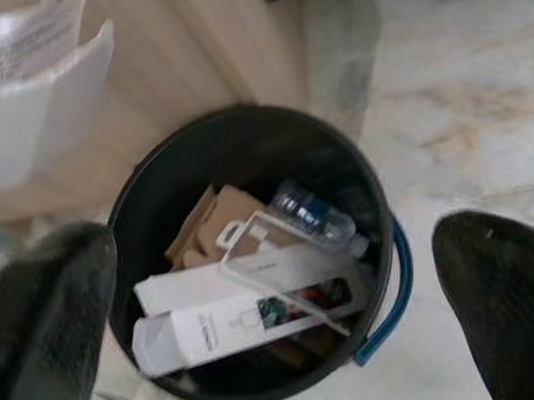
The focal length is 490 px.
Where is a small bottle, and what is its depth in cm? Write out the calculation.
Pixel: (309, 213)
Edge pixels: (276, 192), (367, 249)
Apparent size = √((367 − 276)² + (249 − 192)²) = 107 px
Physical size ≈ 12.6 cm
Depth = focal length × physical size ÷ apparent size = 490 × 12.6 ÷ 107 = 57.7 cm
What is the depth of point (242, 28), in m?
0.483
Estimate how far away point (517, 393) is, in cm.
7.6
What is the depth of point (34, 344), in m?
0.061
